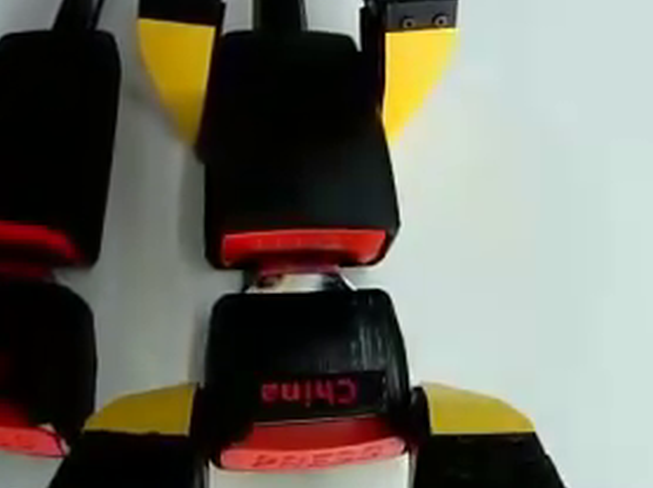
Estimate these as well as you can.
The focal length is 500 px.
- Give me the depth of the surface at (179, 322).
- 13.6 centimetres
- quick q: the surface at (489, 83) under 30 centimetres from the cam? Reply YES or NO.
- YES
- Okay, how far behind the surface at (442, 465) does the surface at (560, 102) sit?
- 10.6 centimetres
